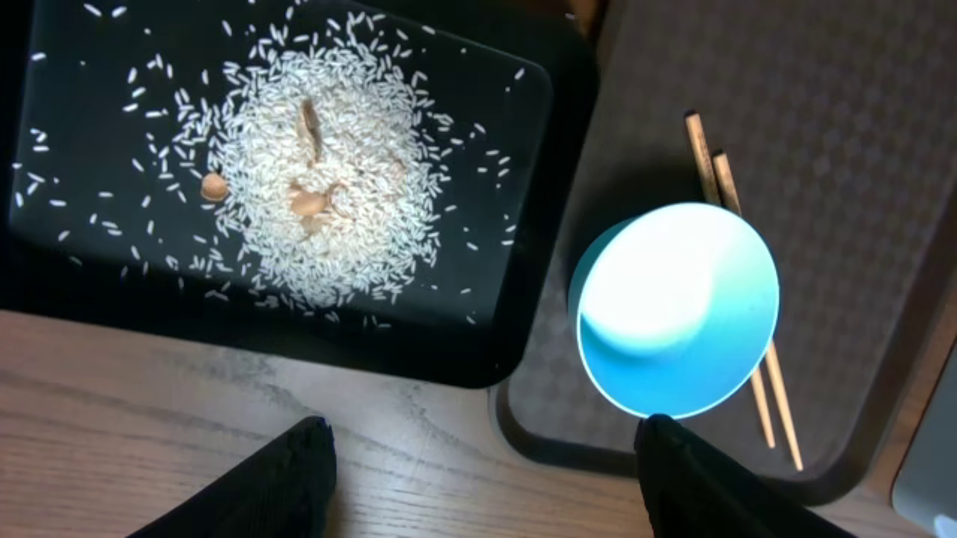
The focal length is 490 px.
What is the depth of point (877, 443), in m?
0.35
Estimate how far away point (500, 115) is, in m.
0.27
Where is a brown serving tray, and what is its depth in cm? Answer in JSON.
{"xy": [815, 81], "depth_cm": 30.2}
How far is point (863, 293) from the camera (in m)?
0.34
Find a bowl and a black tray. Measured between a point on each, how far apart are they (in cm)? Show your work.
Bowl: at (673, 290), depth ≈ 30.4 cm
Black tray: at (434, 348), depth ≈ 28.3 cm
Difference in the image plane ≈ 15.1 cm
Depth difference = 30.4 − 28.3 = 2.1 cm
Straight-line distance = √(difference in the image plane² + depth difference²) = √(15.1² + 2.1²) = 15.2 cm
